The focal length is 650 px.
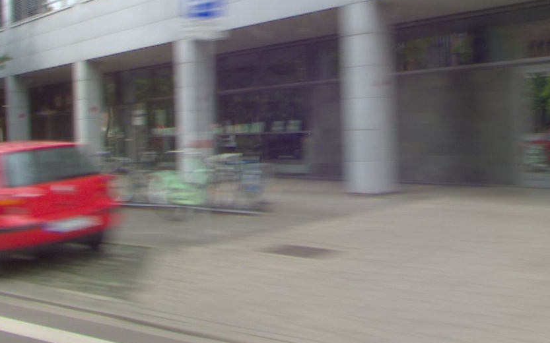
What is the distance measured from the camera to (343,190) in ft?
45.9

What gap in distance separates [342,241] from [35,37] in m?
19.2

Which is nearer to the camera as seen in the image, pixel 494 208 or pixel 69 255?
pixel 69 255

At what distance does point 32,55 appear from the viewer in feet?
80.1

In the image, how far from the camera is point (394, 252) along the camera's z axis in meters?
7.45

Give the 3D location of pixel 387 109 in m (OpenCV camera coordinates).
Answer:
(2.23, -1.17, 12.61)

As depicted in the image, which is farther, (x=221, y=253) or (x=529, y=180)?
(x=529, y=180)

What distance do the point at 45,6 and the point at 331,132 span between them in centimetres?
1283

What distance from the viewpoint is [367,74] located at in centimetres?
1236

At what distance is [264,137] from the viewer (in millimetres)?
18793

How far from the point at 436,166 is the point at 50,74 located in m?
17.5

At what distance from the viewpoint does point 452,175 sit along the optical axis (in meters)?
14.0

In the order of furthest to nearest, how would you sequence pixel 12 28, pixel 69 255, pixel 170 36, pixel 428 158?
pixel 12 28, pixel 170 36, pixel 428 158, pixel 69 255

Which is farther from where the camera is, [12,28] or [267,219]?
[12,28]

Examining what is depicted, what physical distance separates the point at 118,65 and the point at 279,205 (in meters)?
13.0

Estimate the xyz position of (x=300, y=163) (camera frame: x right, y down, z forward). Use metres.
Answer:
(0.82, -0.26, 20.29)

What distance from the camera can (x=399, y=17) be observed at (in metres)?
14.1

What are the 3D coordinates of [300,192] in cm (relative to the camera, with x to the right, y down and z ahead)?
(56, 43, 1406)

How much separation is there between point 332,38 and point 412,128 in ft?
11.0

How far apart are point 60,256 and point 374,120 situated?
643 centimetres

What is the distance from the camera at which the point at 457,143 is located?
45.6ft

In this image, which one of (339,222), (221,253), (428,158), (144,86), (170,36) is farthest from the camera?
(144,86)

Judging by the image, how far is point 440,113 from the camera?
46.5 feet
